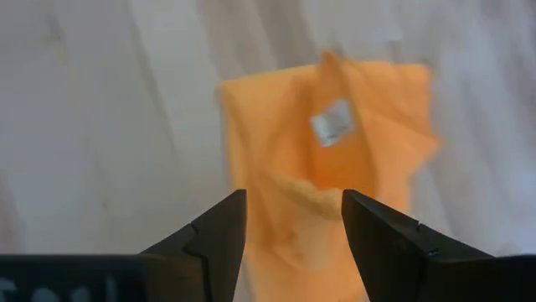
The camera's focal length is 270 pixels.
<question>How far in the gripper's pointing direction does the orange towel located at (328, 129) lie beyond the fingertips?</question>
<answer>6.5 cm</answer>
<question>From the wrist camera, does the orange towel show up left or right of the gripper?</question>
<answer>right</answer>
